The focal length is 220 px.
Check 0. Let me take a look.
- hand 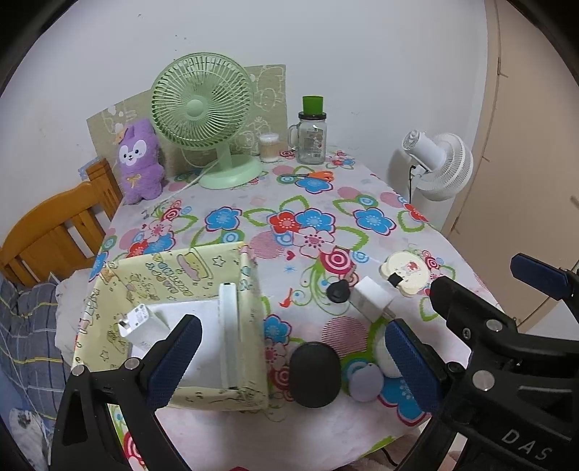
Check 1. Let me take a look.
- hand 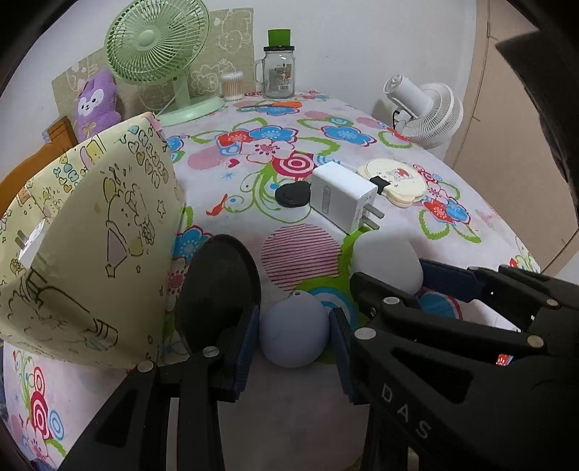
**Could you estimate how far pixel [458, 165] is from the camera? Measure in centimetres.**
about 90.8 cm

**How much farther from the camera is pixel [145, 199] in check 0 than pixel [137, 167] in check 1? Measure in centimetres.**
39.7 cm

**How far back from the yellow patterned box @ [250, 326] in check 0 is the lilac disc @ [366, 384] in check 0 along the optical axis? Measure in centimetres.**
about 3.3 cm

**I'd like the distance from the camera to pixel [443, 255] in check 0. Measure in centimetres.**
about 33.3 cm

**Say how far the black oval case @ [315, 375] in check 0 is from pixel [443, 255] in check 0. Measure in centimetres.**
about 30.6 cm

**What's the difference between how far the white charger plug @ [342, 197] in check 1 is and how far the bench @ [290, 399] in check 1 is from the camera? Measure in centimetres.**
about 5.3 cm

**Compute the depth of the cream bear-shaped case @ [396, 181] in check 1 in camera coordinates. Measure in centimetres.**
about 20.5 cm

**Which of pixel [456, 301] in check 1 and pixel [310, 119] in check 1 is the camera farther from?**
pixel [310, 119] in check 1

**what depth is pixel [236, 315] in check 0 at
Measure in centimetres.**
about 22.1 cm

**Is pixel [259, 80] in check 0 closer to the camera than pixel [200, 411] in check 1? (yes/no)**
no

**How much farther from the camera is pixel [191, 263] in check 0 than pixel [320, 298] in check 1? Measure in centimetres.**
9.2 cm

